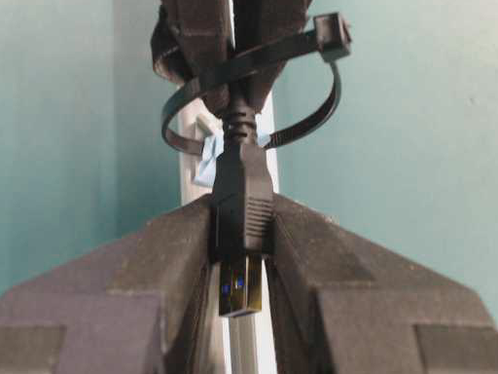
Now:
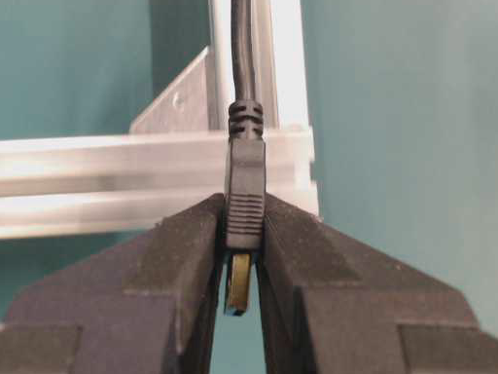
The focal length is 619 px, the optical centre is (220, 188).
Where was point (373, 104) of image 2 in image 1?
out of view
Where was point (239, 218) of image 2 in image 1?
moved
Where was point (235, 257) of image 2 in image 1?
moved
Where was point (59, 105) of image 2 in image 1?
out of view
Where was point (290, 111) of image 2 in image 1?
out of view
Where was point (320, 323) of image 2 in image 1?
on the gripper
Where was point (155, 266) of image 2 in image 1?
on the gripper
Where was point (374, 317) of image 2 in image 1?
on the gripper
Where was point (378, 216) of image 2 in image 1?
out of view
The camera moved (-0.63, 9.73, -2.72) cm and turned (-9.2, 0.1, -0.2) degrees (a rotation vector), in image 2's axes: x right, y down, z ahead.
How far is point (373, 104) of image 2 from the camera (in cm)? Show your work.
Same point in image 1: out of view, so can't triangulate
Estimated depth: about 23.3 cm
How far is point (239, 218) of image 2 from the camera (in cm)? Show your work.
Same point in image 1: it moved, so can't triangulate
Estimated depth: about 13.3 cm
